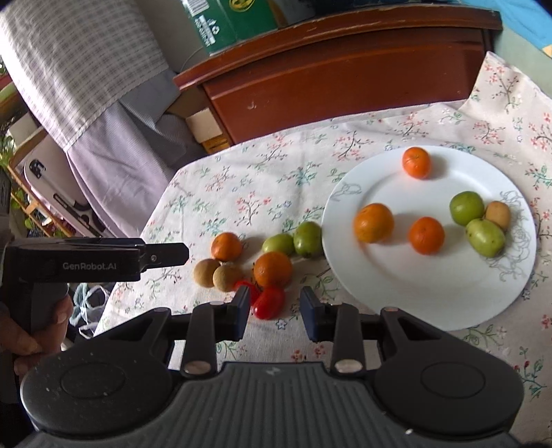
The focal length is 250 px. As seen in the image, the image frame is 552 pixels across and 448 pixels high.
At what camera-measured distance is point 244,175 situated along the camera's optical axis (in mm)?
369

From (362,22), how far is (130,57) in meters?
0.512

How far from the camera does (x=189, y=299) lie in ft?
0.825

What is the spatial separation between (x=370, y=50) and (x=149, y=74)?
0.506m

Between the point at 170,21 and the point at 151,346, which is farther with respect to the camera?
the point at 170,21

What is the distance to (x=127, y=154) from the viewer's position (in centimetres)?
51.7

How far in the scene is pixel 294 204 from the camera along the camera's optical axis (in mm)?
283

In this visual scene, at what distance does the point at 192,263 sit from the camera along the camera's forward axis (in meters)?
0.289

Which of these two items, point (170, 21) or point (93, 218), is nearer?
point (170, 21)

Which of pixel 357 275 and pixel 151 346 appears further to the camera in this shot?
pixel 357 275

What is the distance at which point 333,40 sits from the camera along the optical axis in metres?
0.255

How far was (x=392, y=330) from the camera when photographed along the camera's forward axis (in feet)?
0.231

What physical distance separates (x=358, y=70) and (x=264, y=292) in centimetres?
30.3

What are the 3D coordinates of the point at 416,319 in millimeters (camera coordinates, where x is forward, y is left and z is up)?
(76, -50, -31)

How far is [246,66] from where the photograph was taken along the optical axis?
30.6cm

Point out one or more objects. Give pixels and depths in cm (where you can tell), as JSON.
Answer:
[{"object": "white plate", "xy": [396, 296], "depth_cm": 16.4}, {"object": "small brown fruit", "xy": [498, 214]}]

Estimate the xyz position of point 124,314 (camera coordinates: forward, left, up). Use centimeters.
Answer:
(27.2, 18.5, -10.3)

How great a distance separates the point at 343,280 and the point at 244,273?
99mm
